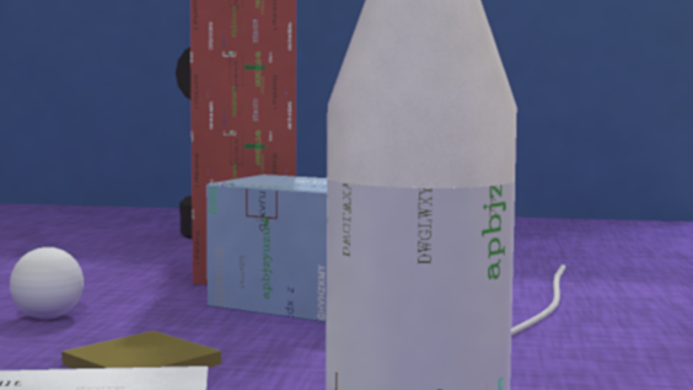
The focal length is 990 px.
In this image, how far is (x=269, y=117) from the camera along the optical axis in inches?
27.04

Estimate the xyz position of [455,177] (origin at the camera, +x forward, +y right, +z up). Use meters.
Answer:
(0.293, 0.032, 0.005)

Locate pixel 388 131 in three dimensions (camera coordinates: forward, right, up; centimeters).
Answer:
(29.2, 1.2, 1.9)

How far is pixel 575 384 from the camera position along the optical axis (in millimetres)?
483

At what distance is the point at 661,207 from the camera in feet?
3.343

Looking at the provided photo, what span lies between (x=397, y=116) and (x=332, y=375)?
0.087 metres

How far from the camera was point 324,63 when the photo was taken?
104.7 centimetres

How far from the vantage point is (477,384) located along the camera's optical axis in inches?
11.97

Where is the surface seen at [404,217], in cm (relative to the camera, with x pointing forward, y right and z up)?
(29.4, 1.7, -0.6)

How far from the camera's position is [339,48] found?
104.3cm

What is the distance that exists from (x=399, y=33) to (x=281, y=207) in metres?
0.315

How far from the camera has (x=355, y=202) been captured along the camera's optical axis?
30.1 cm

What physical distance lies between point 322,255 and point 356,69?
300mm

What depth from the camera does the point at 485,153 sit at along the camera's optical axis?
29.6cm

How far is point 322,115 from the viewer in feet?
3.457
